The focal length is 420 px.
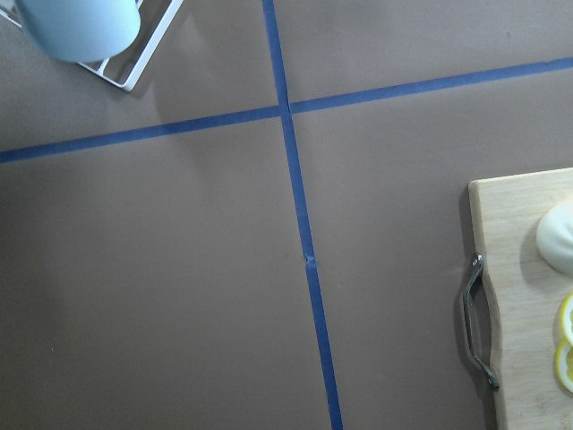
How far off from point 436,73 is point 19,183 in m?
0.38

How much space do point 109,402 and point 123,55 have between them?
0.30 metres

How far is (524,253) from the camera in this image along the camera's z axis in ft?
1.15

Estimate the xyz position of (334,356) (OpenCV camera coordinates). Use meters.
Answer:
(0.042, 0.124, 0.368)

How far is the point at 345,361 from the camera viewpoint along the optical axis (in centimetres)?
36.8

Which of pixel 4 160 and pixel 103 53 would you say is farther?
pixel 4 160

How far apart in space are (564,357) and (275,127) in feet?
1.03

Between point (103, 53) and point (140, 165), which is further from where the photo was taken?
point (140, 165)

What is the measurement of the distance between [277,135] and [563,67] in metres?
0.26

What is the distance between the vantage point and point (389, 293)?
367 mm

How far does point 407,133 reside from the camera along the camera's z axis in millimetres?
367

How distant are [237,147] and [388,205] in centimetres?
14.3

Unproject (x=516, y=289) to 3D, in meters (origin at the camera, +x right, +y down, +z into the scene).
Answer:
(0.194, 0.062, 0.350)

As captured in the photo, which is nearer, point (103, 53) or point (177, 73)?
point (103, 53)

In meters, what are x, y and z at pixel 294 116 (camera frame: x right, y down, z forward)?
(0.007, -0.088, 0.367)

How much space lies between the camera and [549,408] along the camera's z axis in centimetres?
34.9

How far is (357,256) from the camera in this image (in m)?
0.37

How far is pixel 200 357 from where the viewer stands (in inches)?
14.46

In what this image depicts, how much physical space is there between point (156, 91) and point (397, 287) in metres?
0.27

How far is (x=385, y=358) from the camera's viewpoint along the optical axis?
1.206ft

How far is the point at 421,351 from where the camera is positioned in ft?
1.21
